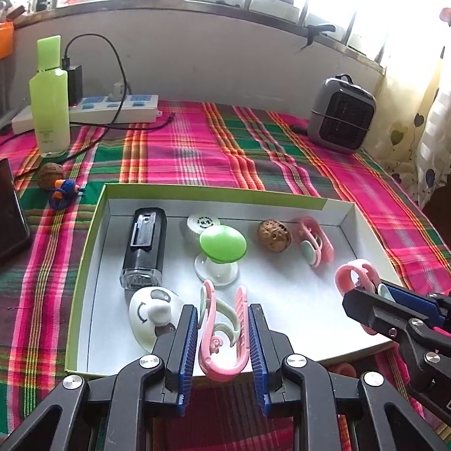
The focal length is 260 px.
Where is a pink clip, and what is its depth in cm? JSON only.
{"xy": [309, 235], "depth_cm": 21.6}
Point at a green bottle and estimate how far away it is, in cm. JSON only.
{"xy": [49, 97], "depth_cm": 20.4}
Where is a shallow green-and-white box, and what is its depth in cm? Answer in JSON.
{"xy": [300, 299], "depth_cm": 19.3}
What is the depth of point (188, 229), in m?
0.197
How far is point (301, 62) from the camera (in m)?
0.477
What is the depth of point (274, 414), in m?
0.065
